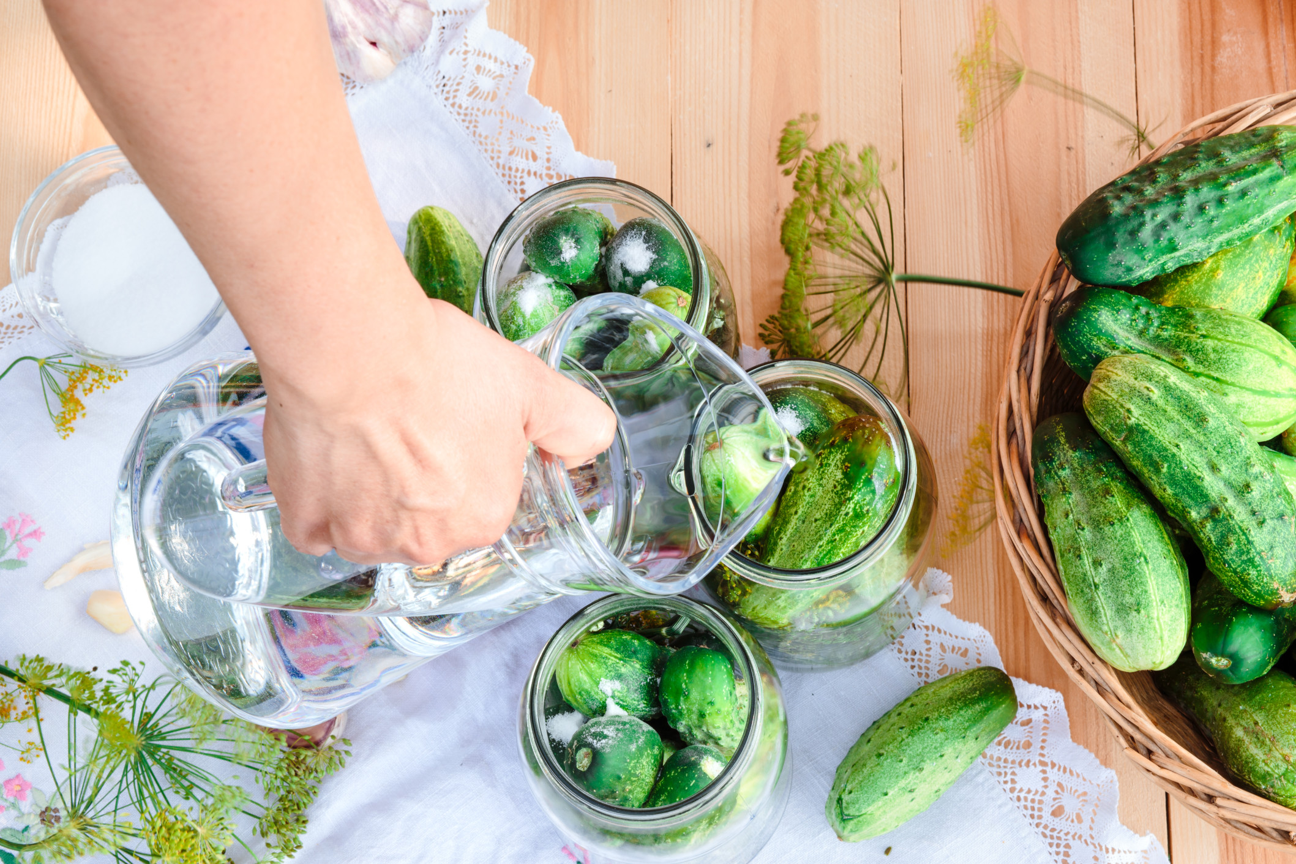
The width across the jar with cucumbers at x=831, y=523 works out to 89 mm.
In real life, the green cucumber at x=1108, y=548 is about 101 mm long.
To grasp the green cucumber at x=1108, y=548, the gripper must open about 43 mm.
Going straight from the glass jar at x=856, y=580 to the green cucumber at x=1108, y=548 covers 93 mm.
